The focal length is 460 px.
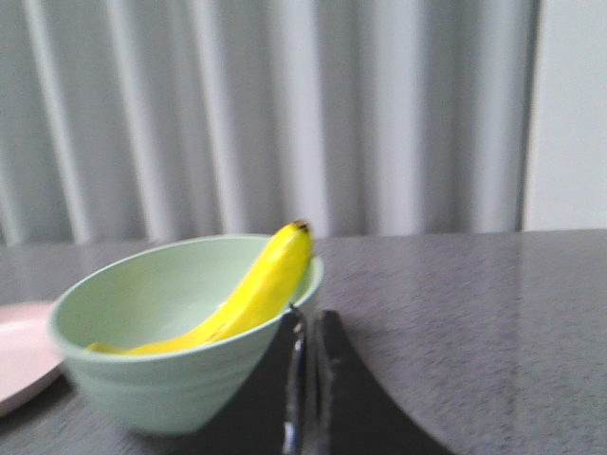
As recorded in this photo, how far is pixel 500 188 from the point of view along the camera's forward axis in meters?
0.639

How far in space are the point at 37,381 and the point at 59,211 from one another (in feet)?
1.649

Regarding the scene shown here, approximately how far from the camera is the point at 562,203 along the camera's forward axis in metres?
0.626

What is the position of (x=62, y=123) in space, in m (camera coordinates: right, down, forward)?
(-0.378, -0.145, 0.722)

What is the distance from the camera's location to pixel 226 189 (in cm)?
71.3

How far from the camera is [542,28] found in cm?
56.7

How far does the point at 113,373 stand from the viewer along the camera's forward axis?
0.263 meters

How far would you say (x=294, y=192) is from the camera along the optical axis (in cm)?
71.4

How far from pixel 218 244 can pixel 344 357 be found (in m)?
0.360

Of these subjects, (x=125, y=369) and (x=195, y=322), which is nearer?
(x=125, y=369)

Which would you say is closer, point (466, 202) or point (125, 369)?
point (125, 369)

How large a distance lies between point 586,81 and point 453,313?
1.161 feet

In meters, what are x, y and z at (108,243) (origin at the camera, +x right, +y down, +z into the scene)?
(-0.327, 0.042, 0.770)

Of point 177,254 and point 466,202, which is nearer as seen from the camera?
point 177,254

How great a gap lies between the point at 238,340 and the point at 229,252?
17.6 cm

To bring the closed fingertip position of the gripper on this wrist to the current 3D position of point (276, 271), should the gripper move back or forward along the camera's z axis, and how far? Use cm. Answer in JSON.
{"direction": "forward", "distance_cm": 24.8}

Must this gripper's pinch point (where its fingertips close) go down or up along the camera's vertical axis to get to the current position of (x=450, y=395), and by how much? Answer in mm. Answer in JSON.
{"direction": "down", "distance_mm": 99}

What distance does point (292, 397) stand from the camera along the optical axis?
0.077 metres

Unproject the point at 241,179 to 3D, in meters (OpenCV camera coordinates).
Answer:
(-0.101, -0.058, 0.709)

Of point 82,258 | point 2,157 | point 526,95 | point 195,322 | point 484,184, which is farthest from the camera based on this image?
point 2,157

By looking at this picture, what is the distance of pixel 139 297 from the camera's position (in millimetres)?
413

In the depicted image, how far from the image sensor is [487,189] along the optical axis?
0.647 metres

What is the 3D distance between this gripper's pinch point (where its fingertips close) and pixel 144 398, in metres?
0.194

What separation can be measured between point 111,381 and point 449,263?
41.3 centimetres

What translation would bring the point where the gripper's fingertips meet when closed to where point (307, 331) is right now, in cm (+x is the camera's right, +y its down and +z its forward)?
(-0.1, -0.7, -1.7)

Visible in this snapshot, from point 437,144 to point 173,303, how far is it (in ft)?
1.366

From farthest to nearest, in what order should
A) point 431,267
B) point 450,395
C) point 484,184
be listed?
point 484,184 → point 431,267 → point 450,395
